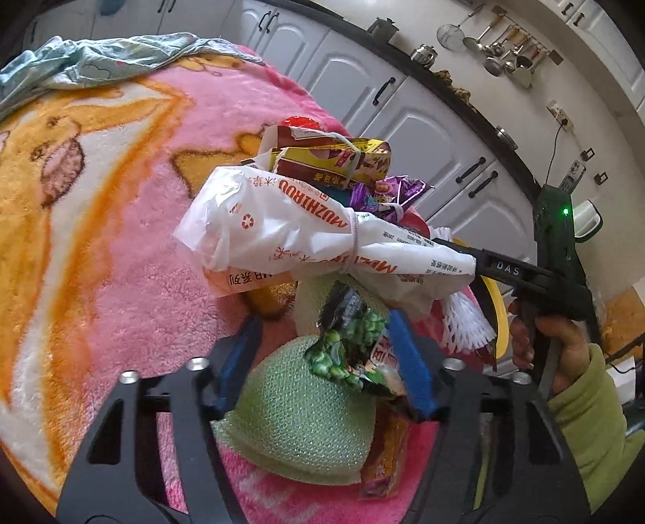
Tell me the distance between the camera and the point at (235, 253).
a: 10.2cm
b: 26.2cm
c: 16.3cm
a
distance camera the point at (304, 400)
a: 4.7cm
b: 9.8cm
b
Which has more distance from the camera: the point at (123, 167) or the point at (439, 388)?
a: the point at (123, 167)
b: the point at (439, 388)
a
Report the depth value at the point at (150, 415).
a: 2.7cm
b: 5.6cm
b
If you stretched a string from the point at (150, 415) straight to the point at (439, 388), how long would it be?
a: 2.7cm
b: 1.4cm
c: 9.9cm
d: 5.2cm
c
